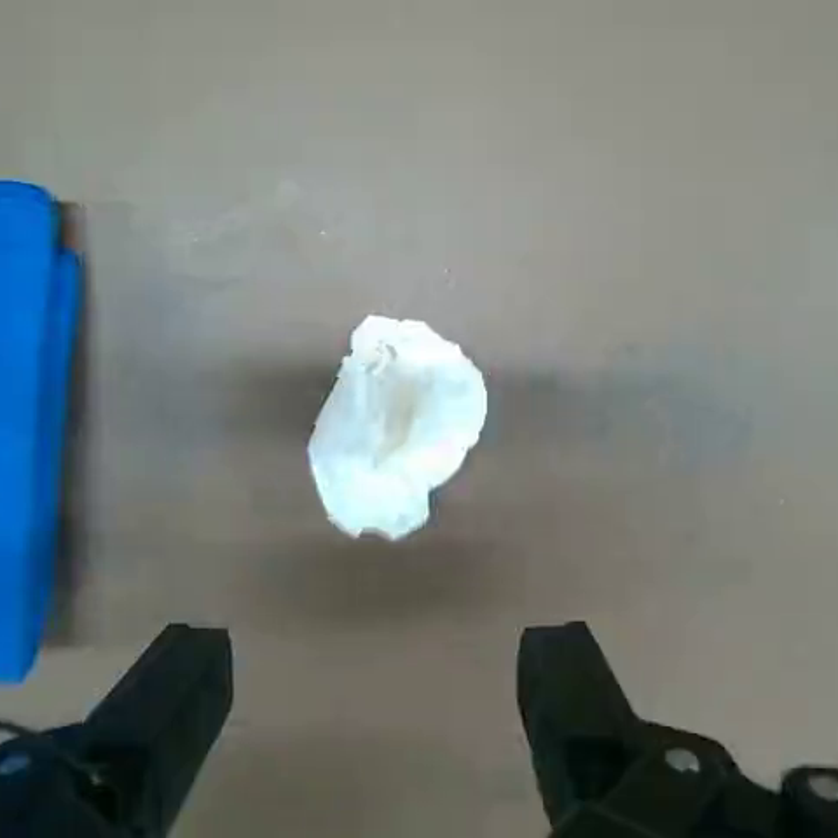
Please state where the used tissue is relative to the camera as three numbers (x, y, z) in m, using axes x right, y down, z forward.
-0.010, 0.000, 0.256

